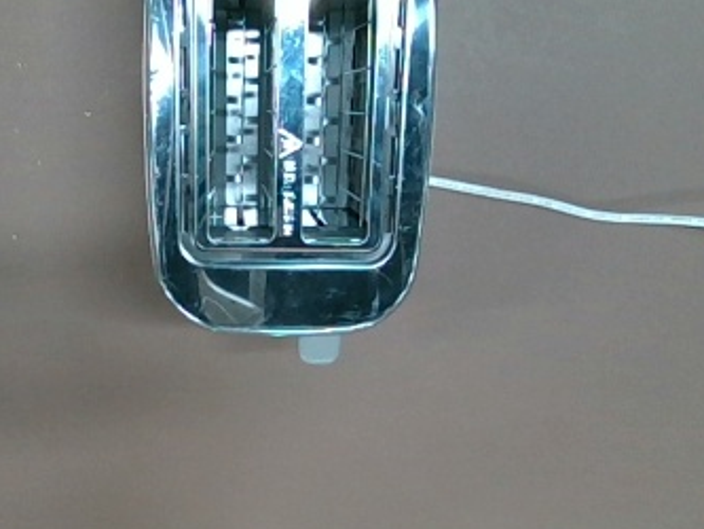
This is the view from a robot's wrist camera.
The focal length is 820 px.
- sensor-to-point <377, 45> distance: 452mm.
- point <354, 348> distance to camera: 660mm.
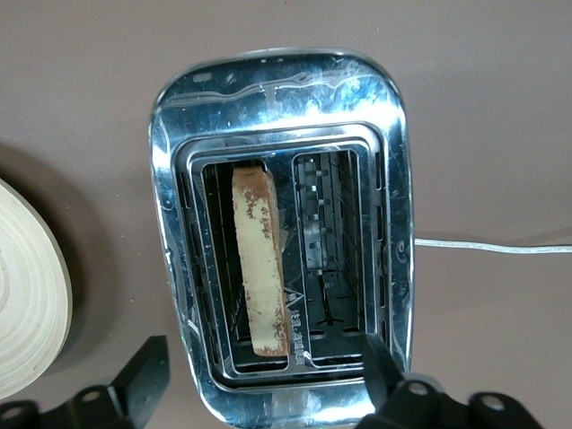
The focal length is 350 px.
- sensor-to-point <274, 143> distance: 193mm.
- point <545, 203> distance to camera: 380mm.
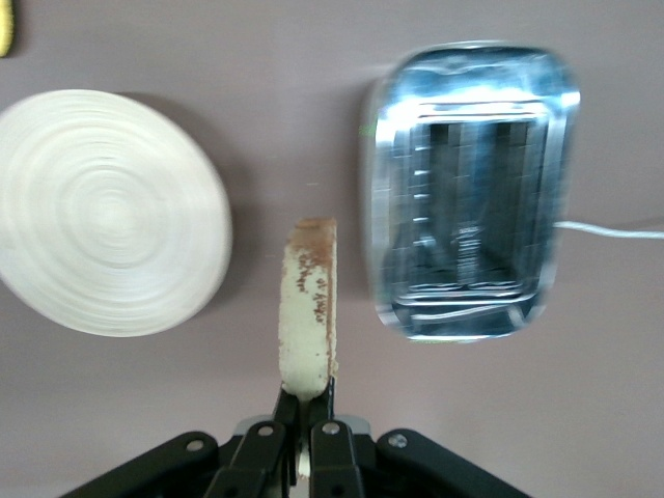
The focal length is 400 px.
- sensor-to-point <541, 403> distance: 602mm.
- point <523, 427> distance to camera: 616mm.
